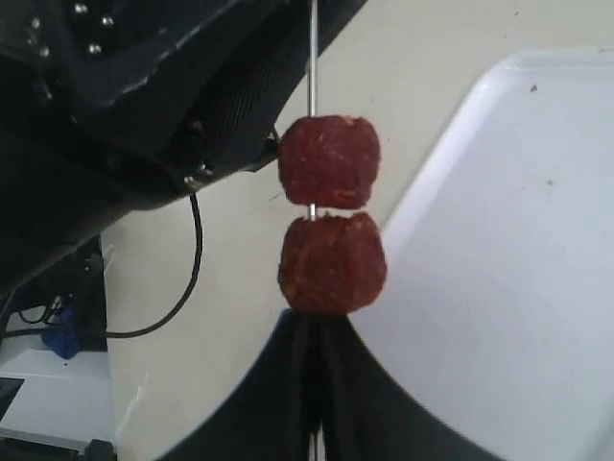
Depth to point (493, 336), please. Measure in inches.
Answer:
9
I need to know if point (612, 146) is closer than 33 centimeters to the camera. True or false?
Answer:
True
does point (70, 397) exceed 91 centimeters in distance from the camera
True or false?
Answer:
True
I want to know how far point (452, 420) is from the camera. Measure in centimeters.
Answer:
23
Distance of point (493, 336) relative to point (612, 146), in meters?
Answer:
0.11
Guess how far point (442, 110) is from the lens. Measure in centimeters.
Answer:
35
